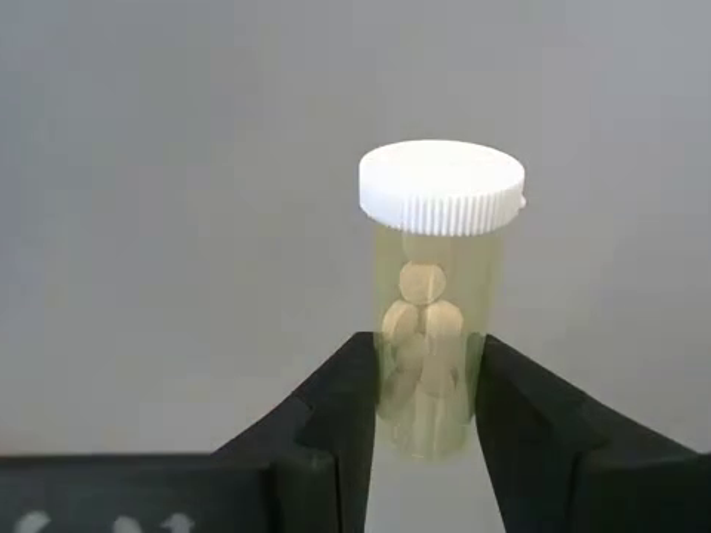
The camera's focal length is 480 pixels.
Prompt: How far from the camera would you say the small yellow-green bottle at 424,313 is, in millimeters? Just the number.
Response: 80

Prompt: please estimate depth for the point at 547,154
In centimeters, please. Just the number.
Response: 17.0

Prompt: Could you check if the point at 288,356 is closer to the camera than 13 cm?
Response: No.

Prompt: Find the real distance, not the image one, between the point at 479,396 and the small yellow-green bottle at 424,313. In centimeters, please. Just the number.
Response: 2.5

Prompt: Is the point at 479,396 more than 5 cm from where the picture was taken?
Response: Yes.

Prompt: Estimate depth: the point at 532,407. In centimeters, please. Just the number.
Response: 6.9

